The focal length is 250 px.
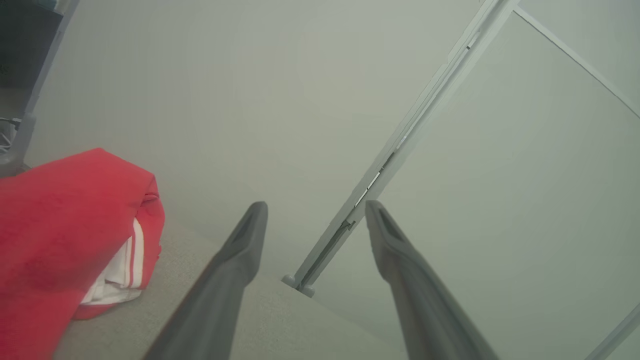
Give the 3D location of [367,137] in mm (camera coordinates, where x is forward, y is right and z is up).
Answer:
(676, 132, 144)

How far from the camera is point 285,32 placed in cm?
62.5

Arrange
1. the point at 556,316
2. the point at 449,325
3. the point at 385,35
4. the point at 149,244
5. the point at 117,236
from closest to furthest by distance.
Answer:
the point at 449,325 < the point at 117,236 < the point at 149,244 < the point at 385,35 < the point at 556,316

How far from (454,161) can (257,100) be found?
0.57m

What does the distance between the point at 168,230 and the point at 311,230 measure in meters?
0.40

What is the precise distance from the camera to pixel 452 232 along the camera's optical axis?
2.396 feet

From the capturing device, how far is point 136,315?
250 millimetres

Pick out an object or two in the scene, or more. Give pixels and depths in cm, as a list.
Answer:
- garment (60,239): 19.2 cm

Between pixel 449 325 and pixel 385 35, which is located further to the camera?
pixel 385 35

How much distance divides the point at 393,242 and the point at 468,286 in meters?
0.86

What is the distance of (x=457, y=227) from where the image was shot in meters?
0.73

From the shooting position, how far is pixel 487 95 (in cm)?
65.3

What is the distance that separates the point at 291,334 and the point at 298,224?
0.39 meters

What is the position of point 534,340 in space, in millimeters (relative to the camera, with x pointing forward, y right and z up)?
(789, 727, -510)

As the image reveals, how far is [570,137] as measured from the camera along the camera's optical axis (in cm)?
66.7

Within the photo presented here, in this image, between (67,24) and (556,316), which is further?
(556,316)

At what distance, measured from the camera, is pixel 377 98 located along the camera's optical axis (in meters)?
0.66

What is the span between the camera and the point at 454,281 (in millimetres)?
757
